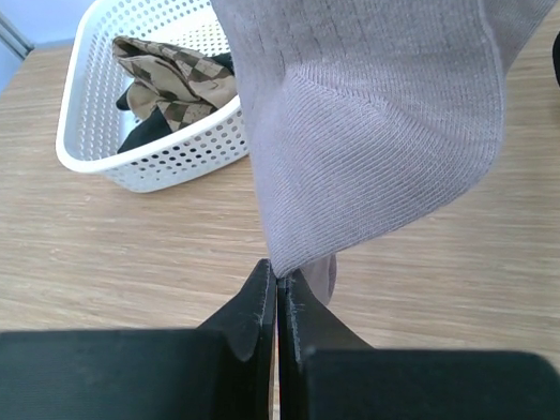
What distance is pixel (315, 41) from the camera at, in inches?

4.0in.

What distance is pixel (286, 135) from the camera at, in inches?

4.3in.

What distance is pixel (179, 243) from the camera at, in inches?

16.9in.

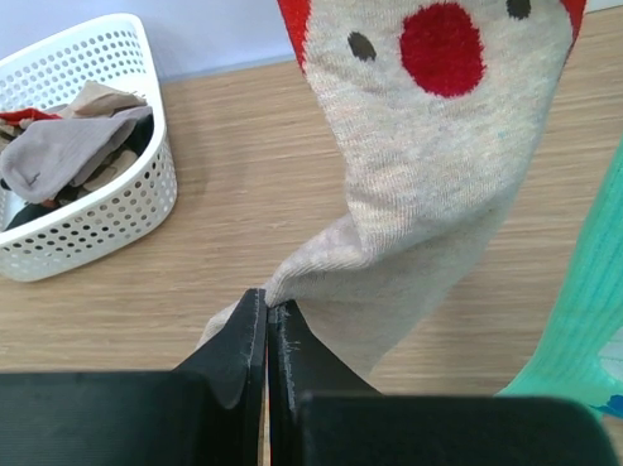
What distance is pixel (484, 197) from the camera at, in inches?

4.5in.

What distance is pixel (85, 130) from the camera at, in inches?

17.8in.

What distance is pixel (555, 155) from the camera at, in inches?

16.6in.

